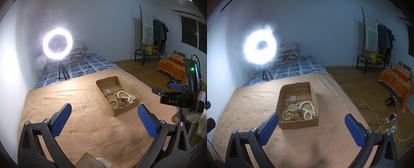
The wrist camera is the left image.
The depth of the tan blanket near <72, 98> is 478 mm.
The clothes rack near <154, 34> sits 1699 mm from the camera.
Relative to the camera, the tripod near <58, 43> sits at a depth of 549 mm.
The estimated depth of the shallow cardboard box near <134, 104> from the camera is 367 mm.
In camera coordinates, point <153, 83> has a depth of 1161 mm.
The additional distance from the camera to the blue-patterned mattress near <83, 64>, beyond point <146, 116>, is 993 mm.
